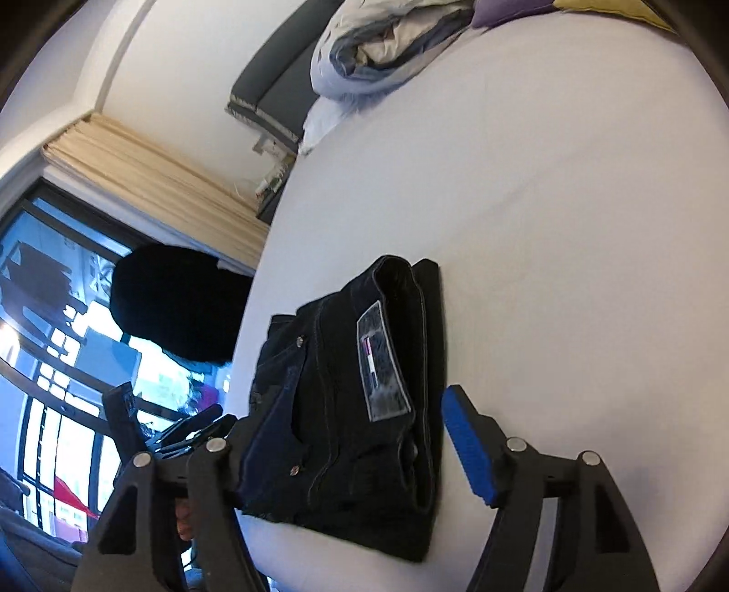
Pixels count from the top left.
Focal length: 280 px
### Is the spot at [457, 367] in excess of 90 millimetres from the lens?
Yes

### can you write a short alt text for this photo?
a robot gripper reaches toward a folded black denim garment lying on a white bed.

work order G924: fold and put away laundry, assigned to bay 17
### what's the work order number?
the work order number is G924.

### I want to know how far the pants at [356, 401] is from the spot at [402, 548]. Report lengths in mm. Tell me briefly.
Estimated: 107 millimetres.

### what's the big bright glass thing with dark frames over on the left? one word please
window

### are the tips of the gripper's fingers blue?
yes, the gripper's fingertips are blue.

